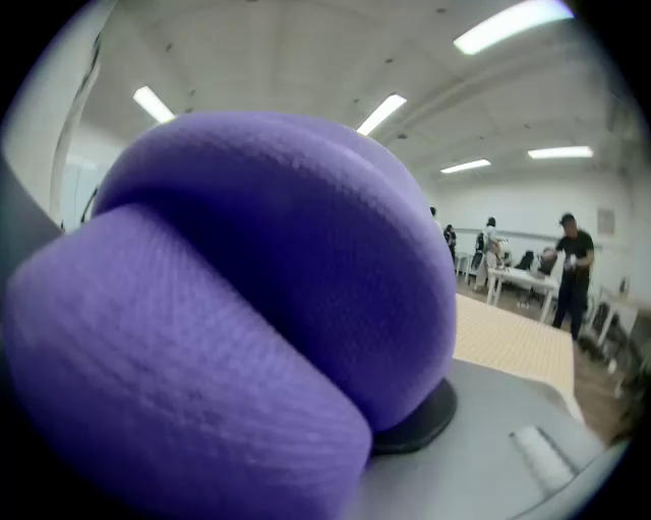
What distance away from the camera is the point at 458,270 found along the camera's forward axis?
349.5 cm

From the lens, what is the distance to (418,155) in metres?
3.220

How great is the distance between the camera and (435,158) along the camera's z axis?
308.6cm

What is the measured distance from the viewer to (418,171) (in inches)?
153.69
